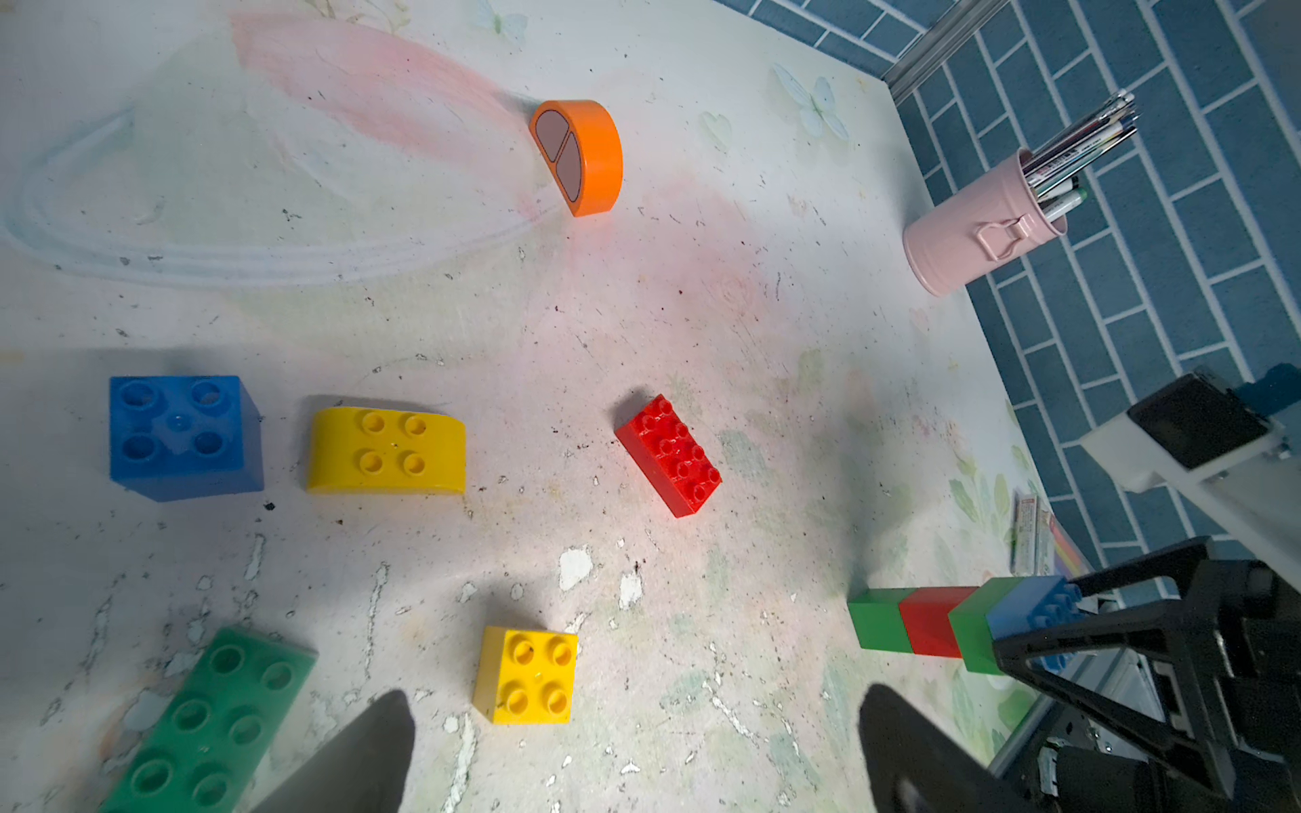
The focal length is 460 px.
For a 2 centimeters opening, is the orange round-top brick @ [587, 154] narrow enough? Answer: no
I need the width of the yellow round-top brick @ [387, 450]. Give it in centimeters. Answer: about 3.3 centimeters
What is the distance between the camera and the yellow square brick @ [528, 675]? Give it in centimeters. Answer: about 18.1 centimeters
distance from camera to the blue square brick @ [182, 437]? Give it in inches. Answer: about 5.8 inches
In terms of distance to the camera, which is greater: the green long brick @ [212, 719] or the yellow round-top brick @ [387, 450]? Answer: the yellow round-top brick
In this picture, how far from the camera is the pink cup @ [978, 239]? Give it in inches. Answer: about 19.2 inches
